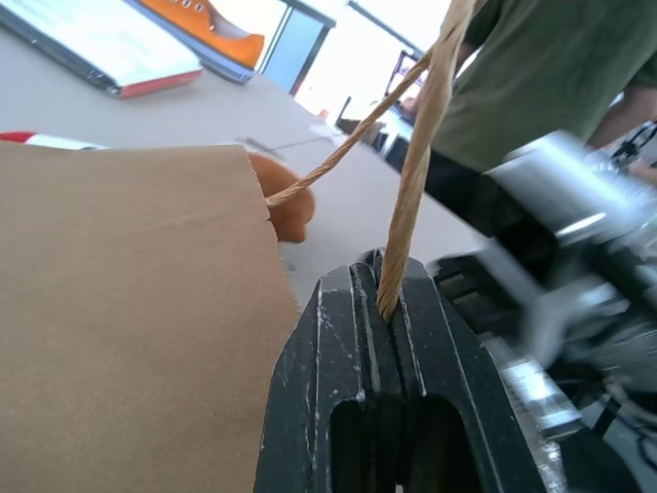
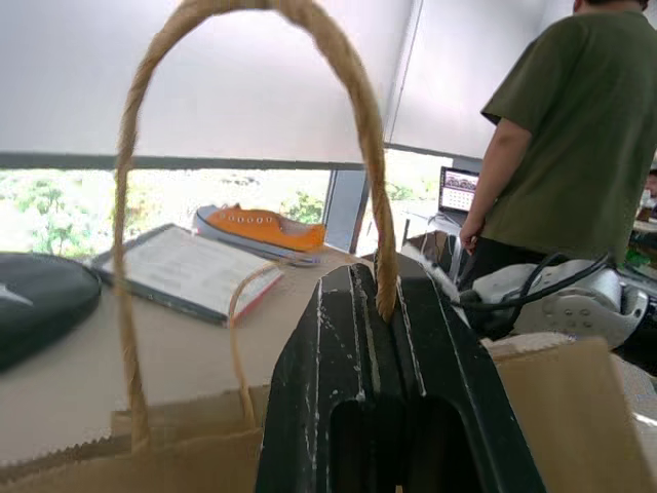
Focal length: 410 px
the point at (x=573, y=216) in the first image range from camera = 127 mm
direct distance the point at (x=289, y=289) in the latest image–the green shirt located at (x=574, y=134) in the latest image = 817 mm
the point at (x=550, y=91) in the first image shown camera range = 891 mm
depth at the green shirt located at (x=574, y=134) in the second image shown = 979 mm
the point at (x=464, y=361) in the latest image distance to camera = 62 mm
